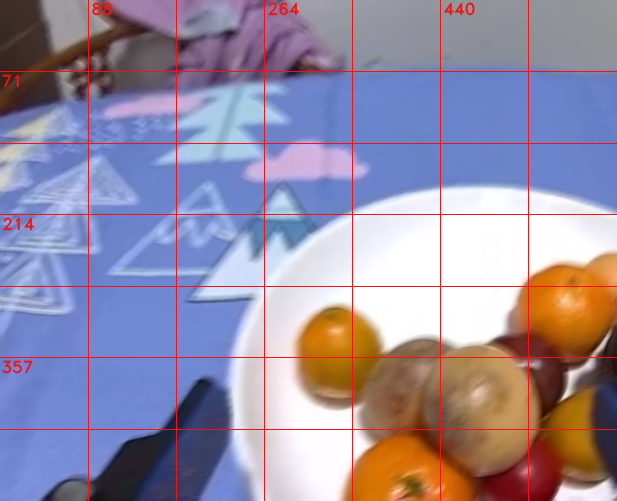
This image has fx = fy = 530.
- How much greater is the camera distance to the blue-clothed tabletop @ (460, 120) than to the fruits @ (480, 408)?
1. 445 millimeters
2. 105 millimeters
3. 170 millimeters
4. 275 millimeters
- 4.
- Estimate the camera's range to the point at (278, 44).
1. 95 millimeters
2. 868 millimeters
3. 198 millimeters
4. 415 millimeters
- 2.
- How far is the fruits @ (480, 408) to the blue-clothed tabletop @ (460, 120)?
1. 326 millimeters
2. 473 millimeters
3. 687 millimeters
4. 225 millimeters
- 1.
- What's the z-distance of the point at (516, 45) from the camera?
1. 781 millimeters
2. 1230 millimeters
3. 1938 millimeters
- 2.
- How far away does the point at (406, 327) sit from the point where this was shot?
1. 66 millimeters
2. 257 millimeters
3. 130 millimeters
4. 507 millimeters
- 2.
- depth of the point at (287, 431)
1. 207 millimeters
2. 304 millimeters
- 1.
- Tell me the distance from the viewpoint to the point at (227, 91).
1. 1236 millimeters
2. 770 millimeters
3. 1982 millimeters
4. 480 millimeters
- 4.
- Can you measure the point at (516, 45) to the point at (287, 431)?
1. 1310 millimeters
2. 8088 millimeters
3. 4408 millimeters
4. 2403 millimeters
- 1.
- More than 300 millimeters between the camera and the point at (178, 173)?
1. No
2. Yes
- 2.
